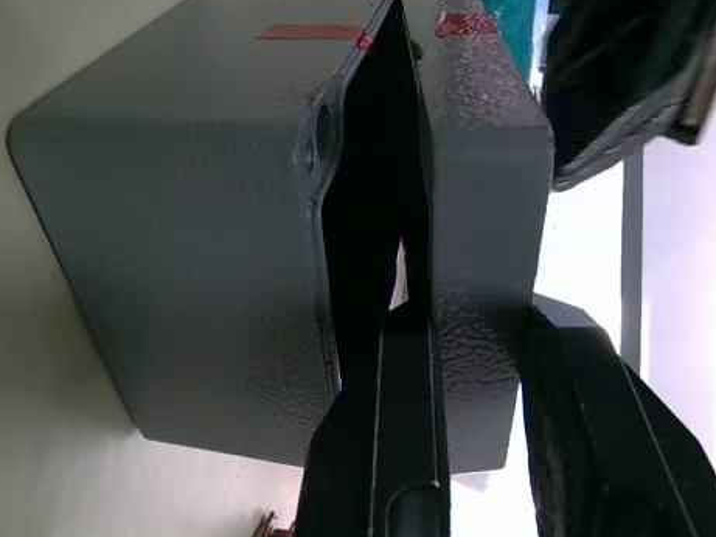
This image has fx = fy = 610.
[request] Which one is closer to the lens, point column 128, row 2 or the box at column 187, row 200, in this image? Use a full sentence.
[reply] Between point column 128, row 2 and the box at column 187, row 200, the one that comes first in depth is the box at column 187, row 200.
[request] Quick one: depth of point column 140, row 467? Use a full sentence.
[reply] Point column 140, row 467 appears at a camera distance of 4.7 inches.
[request] how far away is point column 429, row 481 from the camera in this shot
Use a full sentence.
[reply] The distance from the camera to point column 429, row 481 is 2.4 inches.
[request] Roughly how far is the box at column 187, row 200 from point column 429, row 481 in the actual scene? Use a full sentence.
[reply] A straight line from the box at column 187, row 200 to point column 429, row 481 would be 1.8 inches long.
[request] Estimate depth: point column 305, row 67. Use a full sentence.
[reply] The range from the camera to point column 305, row 67 is 3.5 inches.
[request] How far into the scene is point column 107, row 280, counting from the camera? Use a full sentence.
[reply] Measured from the camera, point column 107, row 280 is 3.6 inches away.
